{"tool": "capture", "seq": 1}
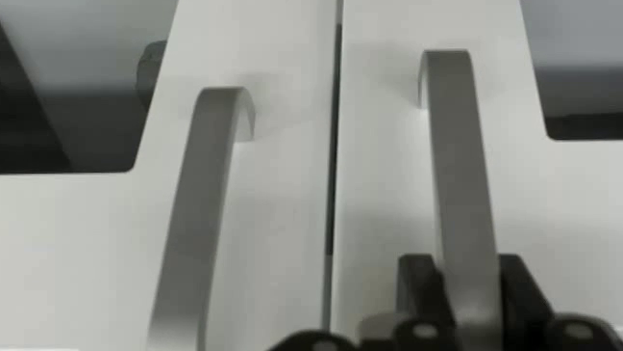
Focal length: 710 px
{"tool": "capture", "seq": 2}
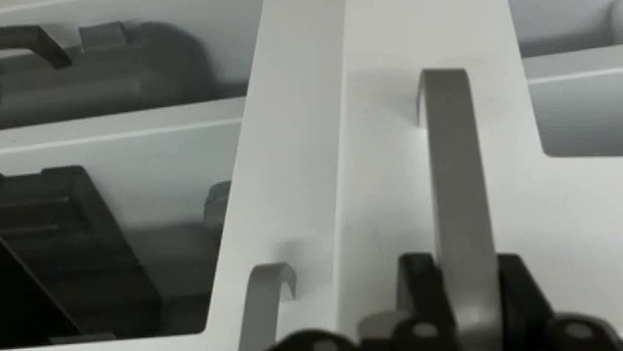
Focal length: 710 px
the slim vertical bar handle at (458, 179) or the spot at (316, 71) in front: slim vertical bar handle at (458, 179)
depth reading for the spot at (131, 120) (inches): 20.1
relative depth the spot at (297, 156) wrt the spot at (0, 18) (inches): -11.9
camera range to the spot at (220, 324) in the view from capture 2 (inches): 11.7
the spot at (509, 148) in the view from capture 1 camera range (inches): 8.5
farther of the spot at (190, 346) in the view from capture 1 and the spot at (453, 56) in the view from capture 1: spot at (453, 56) in the view from capture 1
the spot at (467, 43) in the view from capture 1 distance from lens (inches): 9.7
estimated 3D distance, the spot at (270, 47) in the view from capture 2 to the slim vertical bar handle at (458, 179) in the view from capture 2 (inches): 10.9
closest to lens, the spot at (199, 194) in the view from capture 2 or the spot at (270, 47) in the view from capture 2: spot at (270, 47) in the view from capture 2
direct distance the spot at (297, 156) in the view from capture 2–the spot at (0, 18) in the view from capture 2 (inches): 16.9
